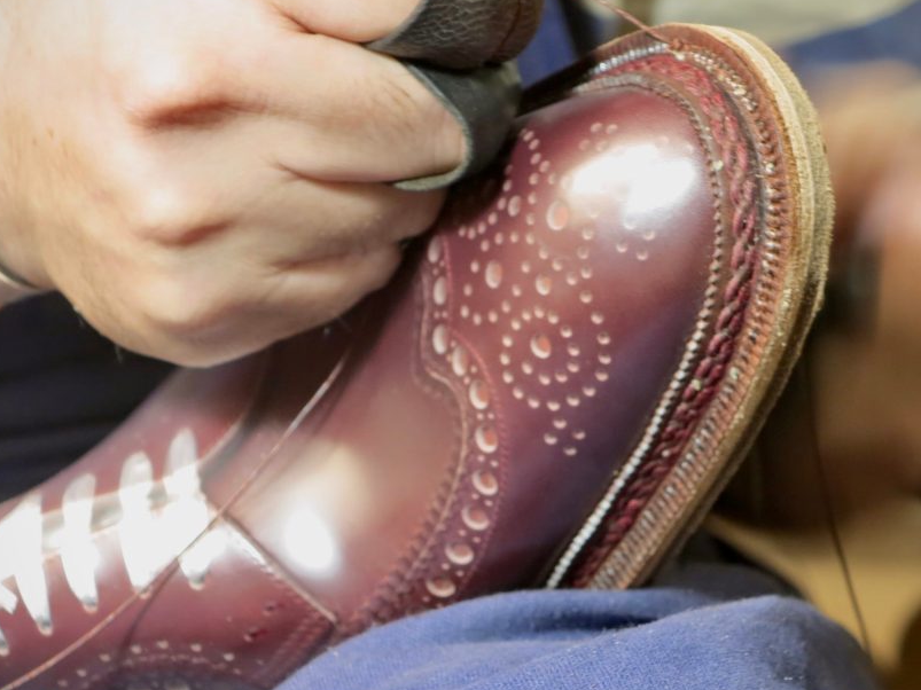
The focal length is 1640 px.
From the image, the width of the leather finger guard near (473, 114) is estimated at 2.5 centimeters.
